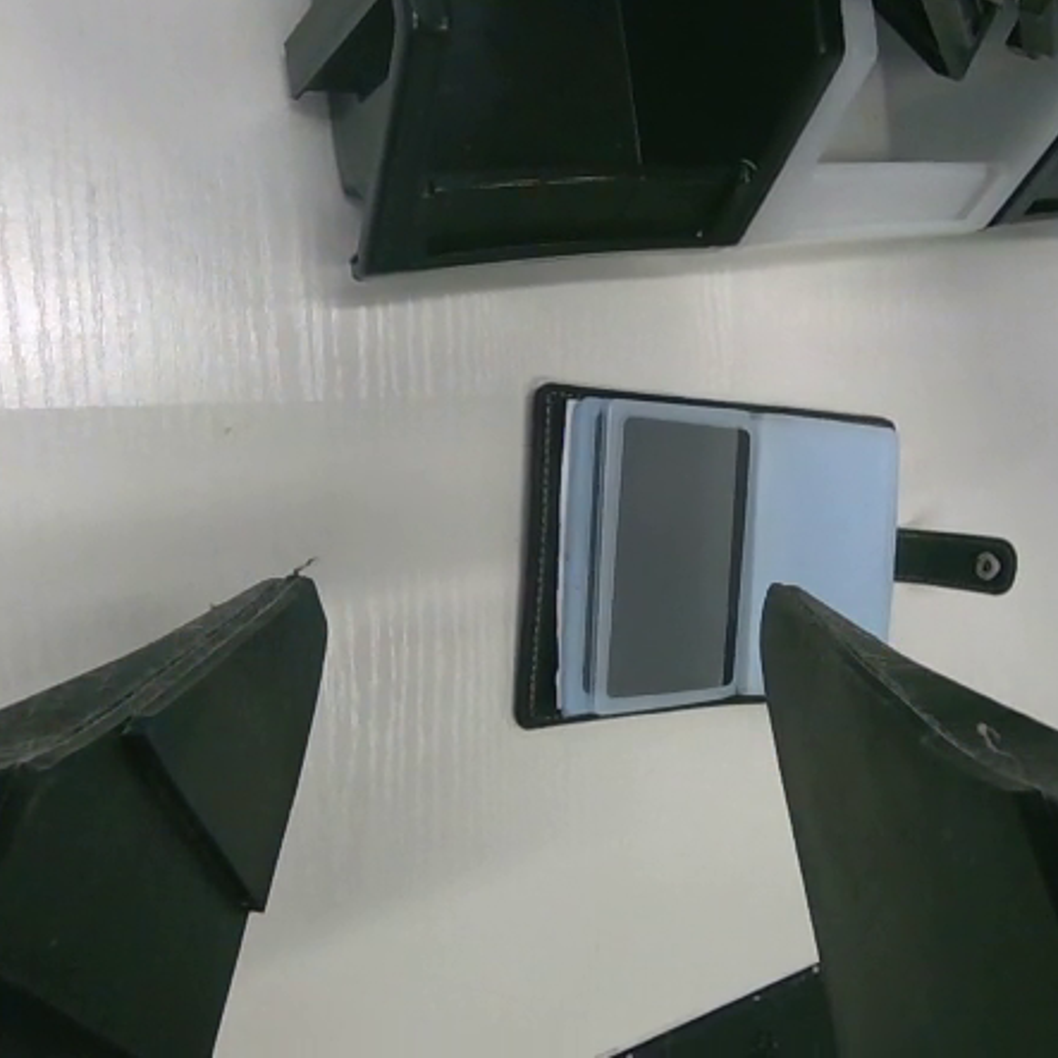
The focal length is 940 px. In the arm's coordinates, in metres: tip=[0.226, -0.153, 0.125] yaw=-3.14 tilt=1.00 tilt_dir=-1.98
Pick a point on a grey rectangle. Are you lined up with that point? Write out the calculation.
Grey rectangle: at (681, 502)
Going straight down, the gripper lands at: (323, 547)
Error right in the picture ≈ 0.112 m
Error up in the picture ≈ 0.012 m
Picture right, in the arm's axes = (cos(yaw), sin(yaw)) = (cos(-3.14), sin(-3.14)) = (-1.000, -0.002)
Picture up, in the arm's axes = (-sin(yaw), cos(yaw)) = (0.002, -1.000)
Move = error right * picture right + error up * picture up = 0.112 * (-1.000, -0.002) + 0.012 * (0.002, -1.000) = (-0.112, -0.012) m
Goal = tip + move = (0.226, -0.153) + (-0.112, -0.012) = (0.114, -0.165) m
Distance to move = sqrt((-0.112)^2 + (-0.012)^2) = 0.113 m
Lined up (within 0.02 m)? 0.113 >= 0.02, so no
